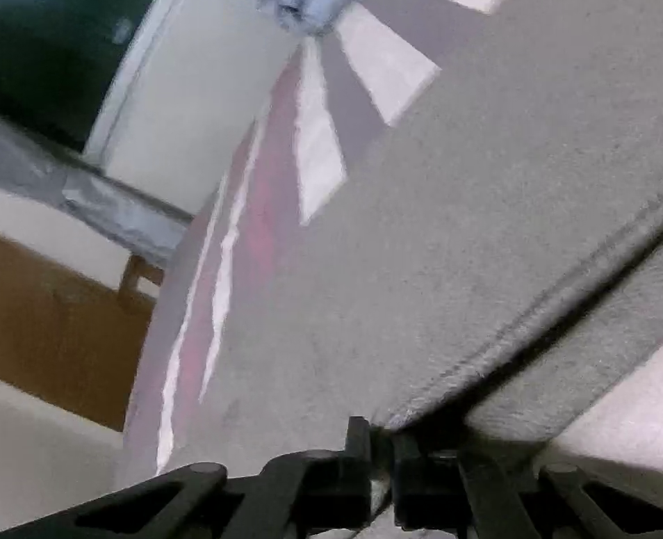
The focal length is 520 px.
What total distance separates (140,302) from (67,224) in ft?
1.479

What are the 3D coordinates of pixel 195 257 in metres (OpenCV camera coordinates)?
(-0.285, -0.027, 1.068)

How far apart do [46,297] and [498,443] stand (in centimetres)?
227.6

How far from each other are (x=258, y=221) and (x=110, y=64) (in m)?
1.479

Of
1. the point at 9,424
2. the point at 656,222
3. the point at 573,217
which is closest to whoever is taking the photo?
the point at 656,222

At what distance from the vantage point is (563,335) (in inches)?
4.65

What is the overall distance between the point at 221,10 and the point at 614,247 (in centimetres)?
177.1

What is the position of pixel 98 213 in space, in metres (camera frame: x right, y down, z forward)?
(-0.855, -0.215, 1.764)

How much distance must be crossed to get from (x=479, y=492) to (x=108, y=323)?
7.413ft

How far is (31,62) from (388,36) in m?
1.782

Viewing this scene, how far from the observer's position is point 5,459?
1.995 m

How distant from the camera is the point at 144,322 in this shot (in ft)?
6.934

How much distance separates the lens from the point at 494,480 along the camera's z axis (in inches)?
3.20

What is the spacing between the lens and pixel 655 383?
95mm

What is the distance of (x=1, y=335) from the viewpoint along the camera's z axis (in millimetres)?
2078

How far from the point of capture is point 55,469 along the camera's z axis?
2.134 meters

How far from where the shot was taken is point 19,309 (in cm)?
201.7

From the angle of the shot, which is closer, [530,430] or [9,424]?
[530,430]

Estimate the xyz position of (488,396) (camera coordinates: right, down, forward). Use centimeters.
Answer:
(4.1, 3.3, 12.9)

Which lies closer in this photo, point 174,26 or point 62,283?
point 174,26

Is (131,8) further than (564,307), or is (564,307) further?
(131,8)

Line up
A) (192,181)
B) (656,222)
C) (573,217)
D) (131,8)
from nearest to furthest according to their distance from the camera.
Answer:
(656,222) → (573,217) → (131,8) → (192,181)

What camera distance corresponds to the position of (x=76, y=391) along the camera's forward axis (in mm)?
2283
